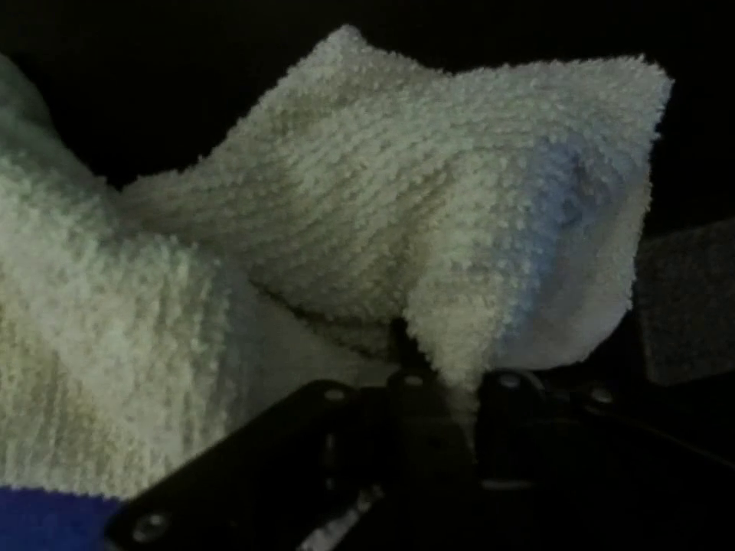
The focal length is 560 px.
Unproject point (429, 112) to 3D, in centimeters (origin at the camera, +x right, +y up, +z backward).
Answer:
(1.6, 4.2, -14.6)

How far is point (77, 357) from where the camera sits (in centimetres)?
13.5

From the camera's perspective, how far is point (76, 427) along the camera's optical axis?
0.470 ft

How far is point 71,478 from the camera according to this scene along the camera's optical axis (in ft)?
0.468

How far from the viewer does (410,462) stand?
3.62 inches

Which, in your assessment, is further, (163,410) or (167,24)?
(167,24)

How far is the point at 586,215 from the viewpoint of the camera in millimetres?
144

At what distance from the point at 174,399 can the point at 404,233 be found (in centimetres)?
7.0

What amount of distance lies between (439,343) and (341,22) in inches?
3.88

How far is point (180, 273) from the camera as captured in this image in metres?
0.132

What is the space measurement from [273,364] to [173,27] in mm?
102

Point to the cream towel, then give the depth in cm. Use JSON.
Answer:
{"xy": [355, 190], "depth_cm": 14.6}

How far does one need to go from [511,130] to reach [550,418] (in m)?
0.069

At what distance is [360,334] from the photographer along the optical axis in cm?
15.7

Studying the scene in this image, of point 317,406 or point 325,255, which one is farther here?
point 325,255

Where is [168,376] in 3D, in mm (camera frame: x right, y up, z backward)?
(-47, -24, -129)

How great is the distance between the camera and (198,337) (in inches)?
5.14
